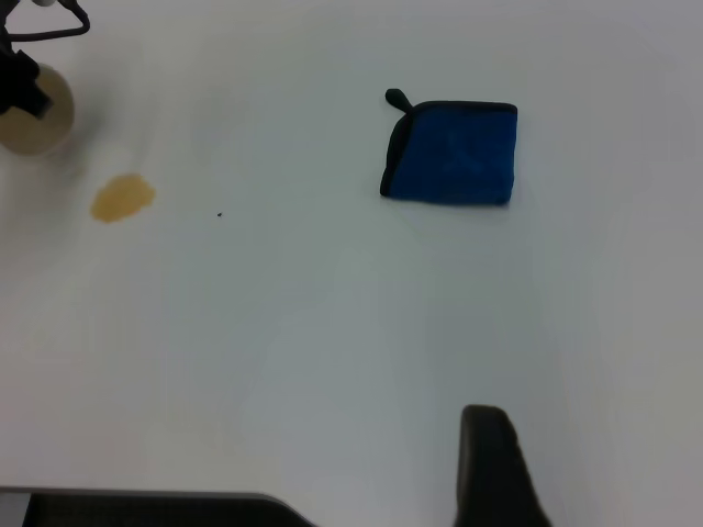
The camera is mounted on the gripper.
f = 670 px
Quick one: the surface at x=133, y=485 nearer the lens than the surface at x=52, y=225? yes
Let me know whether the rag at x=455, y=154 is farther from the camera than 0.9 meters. no
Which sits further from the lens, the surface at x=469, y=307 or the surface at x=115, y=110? The surface at x=115, y=110 is the more distant one.
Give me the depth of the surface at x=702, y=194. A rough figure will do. The depth is 0.58 meters.
